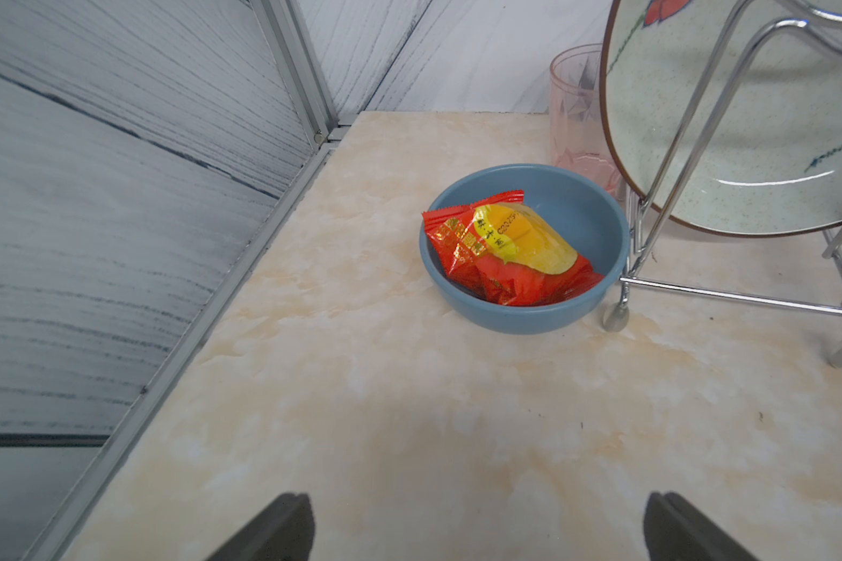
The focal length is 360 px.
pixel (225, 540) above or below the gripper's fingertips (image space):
below
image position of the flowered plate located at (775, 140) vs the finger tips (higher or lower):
higher
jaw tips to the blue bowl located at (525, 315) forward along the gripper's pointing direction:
8.9 cm
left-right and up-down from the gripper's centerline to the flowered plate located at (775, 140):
right 15.3 cm, up 7.3 cm
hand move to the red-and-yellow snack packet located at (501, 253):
right 1.9 cm, up 2.0 cm, forward 12.2 cm
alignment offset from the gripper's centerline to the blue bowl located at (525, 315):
right 2.8 cm, up 0.3 cm
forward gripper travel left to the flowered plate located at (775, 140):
13.1 cm
